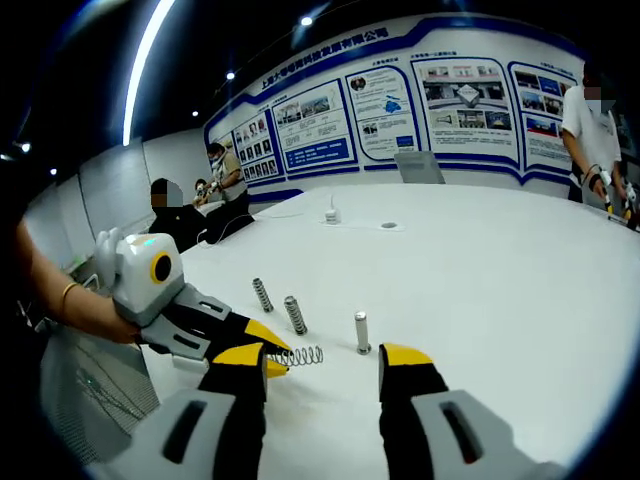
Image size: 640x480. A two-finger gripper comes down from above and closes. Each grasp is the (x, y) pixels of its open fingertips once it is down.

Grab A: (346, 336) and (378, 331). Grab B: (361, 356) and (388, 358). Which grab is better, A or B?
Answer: A

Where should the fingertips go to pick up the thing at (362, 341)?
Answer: [[351, 333], [375, 335]]

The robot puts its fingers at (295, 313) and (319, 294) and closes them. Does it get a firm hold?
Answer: No

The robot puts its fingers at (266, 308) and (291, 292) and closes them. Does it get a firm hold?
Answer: No

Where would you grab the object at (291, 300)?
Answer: [[281, 319], [312, 314]]

